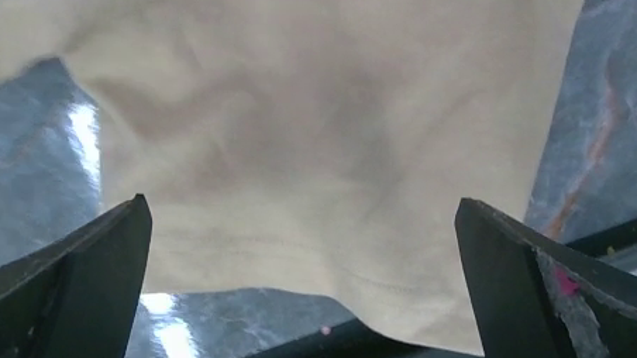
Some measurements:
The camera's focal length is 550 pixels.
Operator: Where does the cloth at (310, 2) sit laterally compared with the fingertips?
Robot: Right 3 millimetres.
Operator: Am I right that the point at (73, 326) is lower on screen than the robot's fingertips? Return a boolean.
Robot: True.
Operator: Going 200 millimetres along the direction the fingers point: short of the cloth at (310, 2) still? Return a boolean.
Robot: False
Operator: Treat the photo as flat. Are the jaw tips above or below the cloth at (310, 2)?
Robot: Below.
